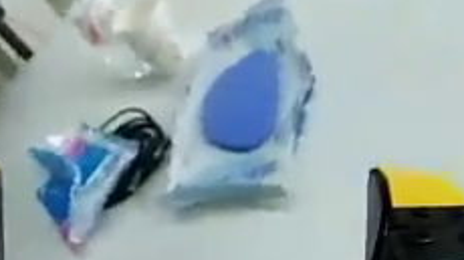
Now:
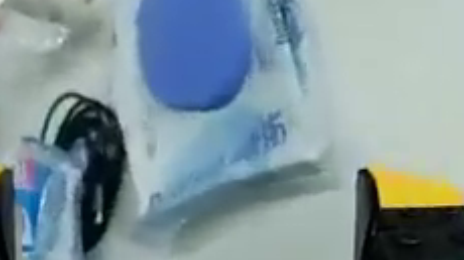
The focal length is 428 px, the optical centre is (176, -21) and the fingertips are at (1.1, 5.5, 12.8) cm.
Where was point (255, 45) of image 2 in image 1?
[276, 127]
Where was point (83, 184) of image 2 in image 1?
[130, 164]
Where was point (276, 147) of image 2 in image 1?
[267, 176]
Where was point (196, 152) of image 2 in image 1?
[214, 170]
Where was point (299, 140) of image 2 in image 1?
[281, 176]
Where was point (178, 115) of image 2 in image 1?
[212, 149]
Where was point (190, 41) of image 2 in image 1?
[240, 112]
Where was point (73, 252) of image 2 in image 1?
[97, 205]
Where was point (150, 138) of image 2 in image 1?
[188, 155]
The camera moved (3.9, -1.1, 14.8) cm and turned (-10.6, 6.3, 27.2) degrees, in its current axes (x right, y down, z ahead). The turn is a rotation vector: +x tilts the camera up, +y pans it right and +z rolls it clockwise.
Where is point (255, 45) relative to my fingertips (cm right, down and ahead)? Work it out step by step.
Match in image 1: (276, 127)
Lens distortion: too large to triangulate
Depth by eye ≈ 18.1 cm
Right of the camera = (x - centre x) * depth / focal length = (255 - 176) * 18.1 / 428 = 3.3 cm
Down from the camera = (y - centre y) * depth / focal length = (45 - (-21)) * 18.1 / 428 = 2.8 cm
Offset = (right, down, depth) - fingertips = (3.3, 2.8, 18.1) - (1.1, 5.5, 12.8) = (2.2, -2.7, 5.3) cm
Between the fingers? no
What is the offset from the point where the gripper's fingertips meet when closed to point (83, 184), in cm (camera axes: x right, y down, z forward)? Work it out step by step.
Match in image 1: (130, 164)
Lens distortion: significant, but it mostly cancels in the depth
With the camera's turn undone = (130, 164) rotated by (10.6, -6.3, -27.2) degrees = (155, 91)
Parallax in y = 91 - 184 = -93 px
Pixels from centre = 91 - (-21) = 112 px
Depth = (focal length * move down - pixels from centre * move ahead) / parallax = (428 * (-1.1) - 112 * 14.8) / (-93) = (-470.8 - 1657.6) / (-93) = -2128.4 / (-93) = 22.9 cm
Right of the camera ≈ -5.6 cm
Down from the camera ≈ 12.2 cm
Offset = (right, down, depth) - fingertips = (-5.6, 12.2, 22.9) - (1.1, 5.5, 12.8) = (-6.7, 6.7, 10.1) cm
Between the fingers? no
